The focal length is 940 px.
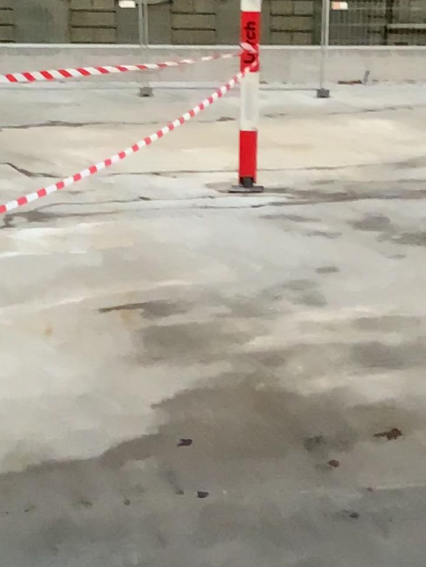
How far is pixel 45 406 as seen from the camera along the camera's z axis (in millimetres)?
3782

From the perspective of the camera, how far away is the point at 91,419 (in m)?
3.64

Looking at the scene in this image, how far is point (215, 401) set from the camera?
3.77 m

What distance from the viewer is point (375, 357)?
4.21 meters

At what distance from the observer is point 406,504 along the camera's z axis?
115 inches

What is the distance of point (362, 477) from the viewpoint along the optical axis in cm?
312

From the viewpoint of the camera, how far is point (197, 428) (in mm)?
3535
